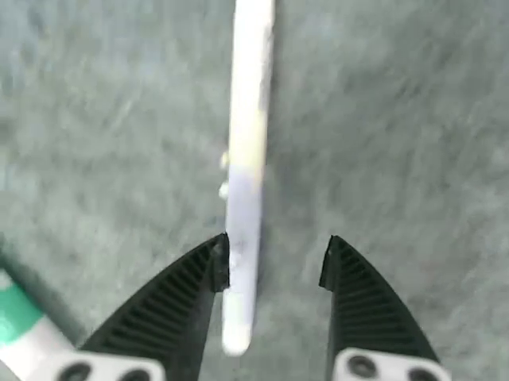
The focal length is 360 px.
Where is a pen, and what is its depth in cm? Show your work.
Location: (248, 119)
Opposite edges: (227, 176), (262, 178)
Size in pixels = √((262 - 227)² + (178 - 176)²) = 35 px
True size ≈ 1.2 cm
Depth = focal length · true size / size in pixels = 360 · 1.2 / 35 = 12.3 cm
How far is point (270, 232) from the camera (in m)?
0.139
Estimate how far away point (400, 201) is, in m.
0.137
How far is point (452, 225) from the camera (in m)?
0.141
